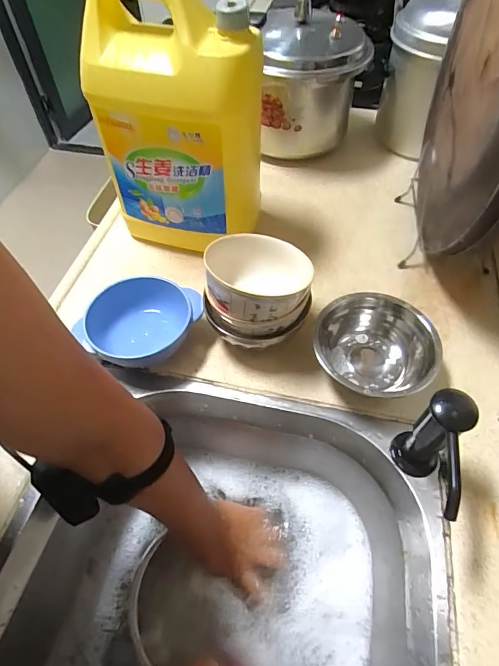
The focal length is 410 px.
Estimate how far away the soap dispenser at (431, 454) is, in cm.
35.8
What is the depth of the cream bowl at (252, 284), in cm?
44.5
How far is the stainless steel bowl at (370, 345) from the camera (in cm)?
45.7
